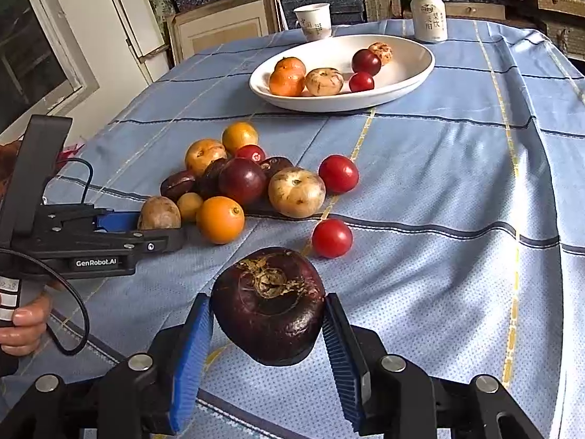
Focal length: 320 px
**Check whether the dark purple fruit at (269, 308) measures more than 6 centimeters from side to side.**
No

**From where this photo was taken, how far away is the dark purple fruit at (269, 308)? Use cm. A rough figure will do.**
11 centimeters

